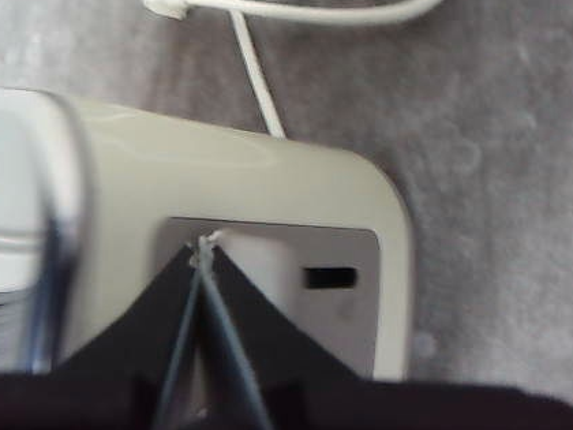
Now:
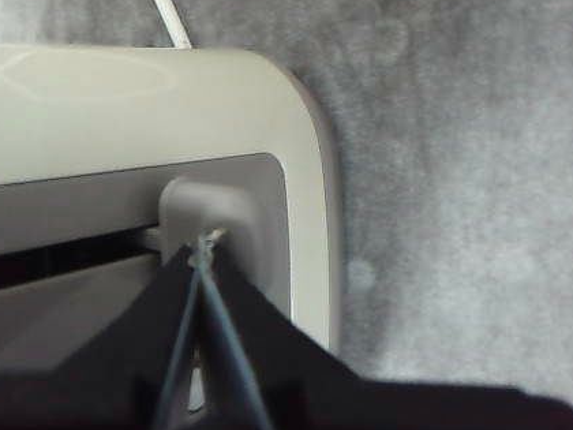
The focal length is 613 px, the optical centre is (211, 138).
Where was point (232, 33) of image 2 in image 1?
[325, 135]
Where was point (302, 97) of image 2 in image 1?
[394, 191]
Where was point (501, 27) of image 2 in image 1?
[558, 159]
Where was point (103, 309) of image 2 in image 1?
hidden
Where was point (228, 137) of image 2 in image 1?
[349, 210]
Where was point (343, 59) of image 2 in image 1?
[424, 167]
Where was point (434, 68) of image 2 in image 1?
[502, 183]
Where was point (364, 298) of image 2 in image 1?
[426, 365]
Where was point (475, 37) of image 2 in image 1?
[537, 164]
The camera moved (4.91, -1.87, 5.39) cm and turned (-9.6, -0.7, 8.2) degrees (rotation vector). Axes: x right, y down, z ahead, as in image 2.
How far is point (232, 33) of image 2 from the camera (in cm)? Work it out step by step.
In image 1: (325, 135)
Lens distortion: small
Corrected for the turn = (325, 135) rotated by (9.6, 0.7, -8.2) degrees = (326, 14)
Disparity in x = 326 - 232 = 94 px
Pixels from centre = 326 - 211 = 115 px
Depth = (focal length * move right - pixels from centre * move ahead) / disparity = (613 * 4.91 - 115 * 5.39) / 94 = (3009.83 - 619.85) / 94 = 2389.98 / 94 = 25.4 cm
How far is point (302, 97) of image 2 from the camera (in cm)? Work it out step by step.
In image 1: (394, 191)
Lens distortion: small
Corrected for the turn = (394, 191) rotated by (9.6, 0.7, -8.2) degrees = (401, 61)
Disparity in x = 401 - 302 = 99 px
Pixels from centre = 401 - 211 = 190 px
Depth = (focal length * move right - pixels from centre * move ahead) / disparity = (613 * 4.91 - 190 * 5.39) / 99 = (3009.83 - 1024.1) / 99 = 1985.73 / 99 = 20.1 cm
